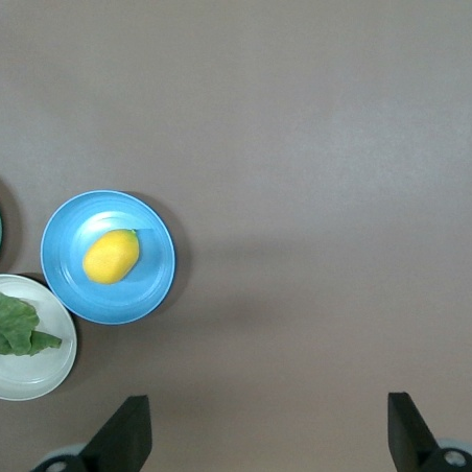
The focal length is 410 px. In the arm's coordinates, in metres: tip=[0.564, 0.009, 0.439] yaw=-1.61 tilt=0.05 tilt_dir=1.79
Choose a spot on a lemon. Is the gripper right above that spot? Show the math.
Lemon: pixel (110, 255)
Spot straight below the gripper: (299, 255)
Error right in the image ≈ -0.249 m
Error up in the image ≈ 0.011 m
Image right, in the arm's axes = (cos(yaw), sin(yaw)) = (cos(-1.61), sin(-1.61)) = (-0.039, -0.999)
Image up, in the arm's axes = (-sin(yaw), cos(yaw)) = (0.999, -0.039)
Move = error right × image right + error up × image up = -0.249 × (-0.039, -0.999) + 0.011 × (0.999, -0.039) = (0.021, 0.248) m
Goal = tip + move = (0.564, 0.009) + (0.021, 0.248) = (0.585, 0.257) m
Distance to move = √(0.021² + 0.248²) = 0.249 m
Lined up (within 0.02 m)? 0.249 ≥ 0.02, so no
